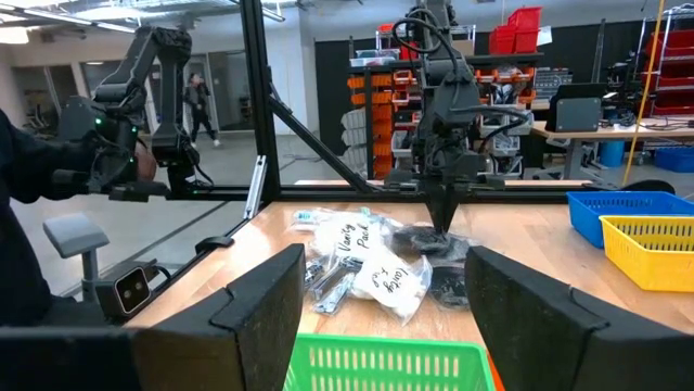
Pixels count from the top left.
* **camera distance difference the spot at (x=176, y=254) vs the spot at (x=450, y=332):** 200.5 cm.
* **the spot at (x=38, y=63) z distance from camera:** 412.9 cm.
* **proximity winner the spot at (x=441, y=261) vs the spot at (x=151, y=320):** The spot at (x=151, y=320).
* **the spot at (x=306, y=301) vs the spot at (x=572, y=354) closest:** The spot at (x=572, y=354).
